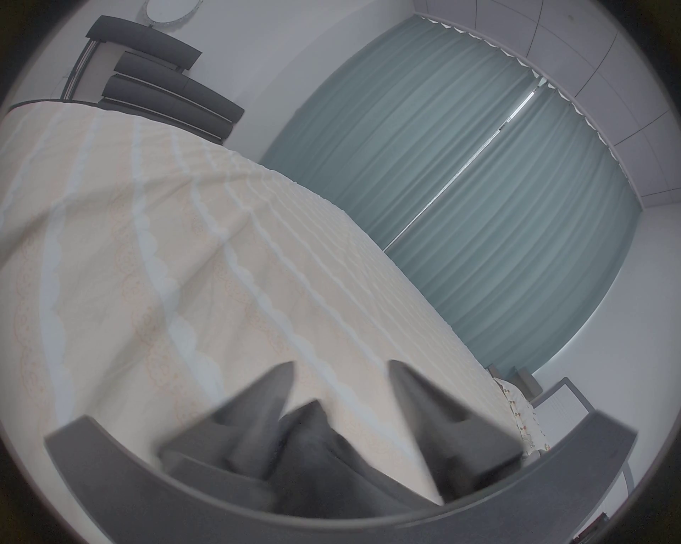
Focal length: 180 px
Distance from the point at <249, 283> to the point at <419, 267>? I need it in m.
~1.302 m

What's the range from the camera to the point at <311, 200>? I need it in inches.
~26.2 in

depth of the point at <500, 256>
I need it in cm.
~105.3 cm

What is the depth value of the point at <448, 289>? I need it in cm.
~121.4 cm

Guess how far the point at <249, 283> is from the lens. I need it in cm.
~15.9 cm

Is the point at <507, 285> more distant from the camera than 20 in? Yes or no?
Yes

